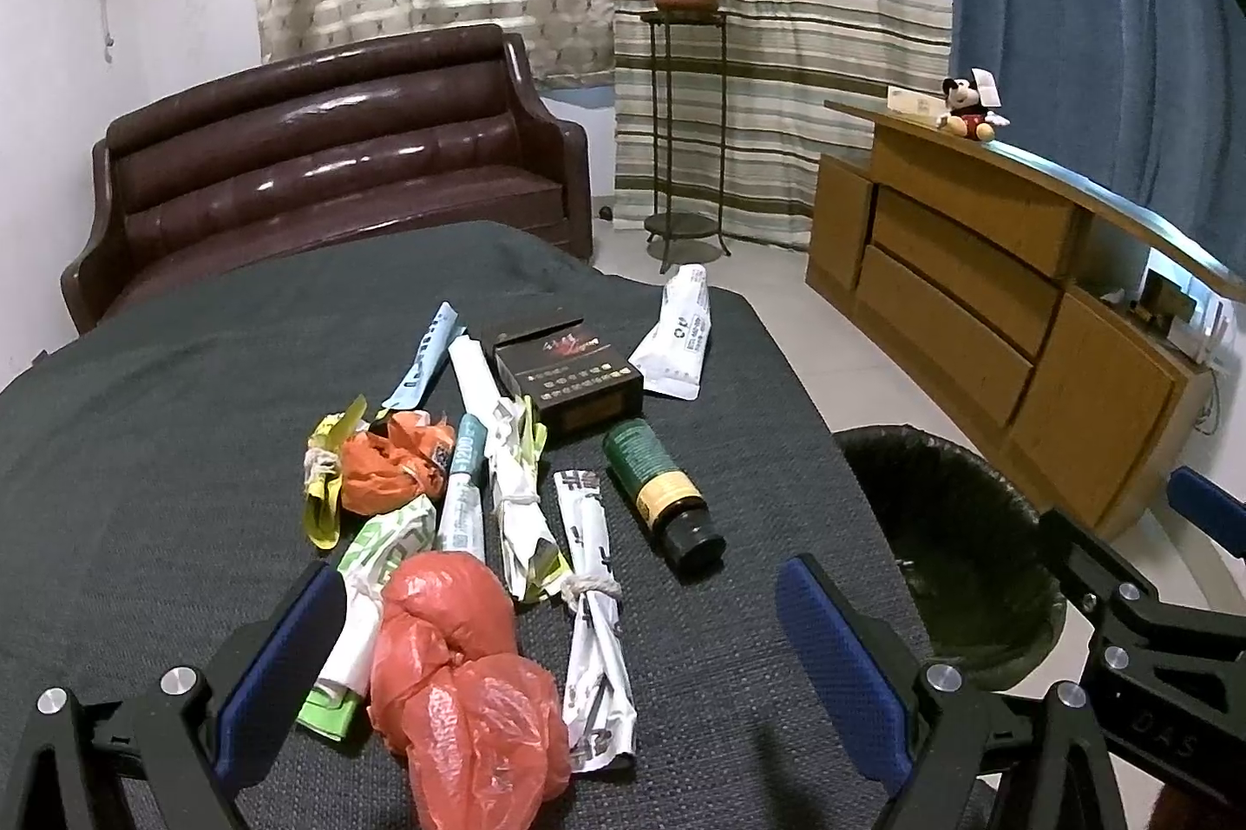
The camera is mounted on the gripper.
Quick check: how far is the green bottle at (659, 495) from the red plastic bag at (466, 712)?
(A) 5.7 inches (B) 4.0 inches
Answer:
(B)
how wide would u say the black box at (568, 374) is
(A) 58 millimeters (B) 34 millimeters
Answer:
(A)
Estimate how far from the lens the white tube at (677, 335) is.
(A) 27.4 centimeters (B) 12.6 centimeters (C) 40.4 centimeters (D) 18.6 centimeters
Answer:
(A)
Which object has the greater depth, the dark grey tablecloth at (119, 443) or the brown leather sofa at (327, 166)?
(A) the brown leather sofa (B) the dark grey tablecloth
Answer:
(A)
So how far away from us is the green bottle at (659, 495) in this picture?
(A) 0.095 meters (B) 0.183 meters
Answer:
(B)
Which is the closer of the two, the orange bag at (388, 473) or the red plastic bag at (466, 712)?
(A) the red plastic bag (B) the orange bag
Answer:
(A)
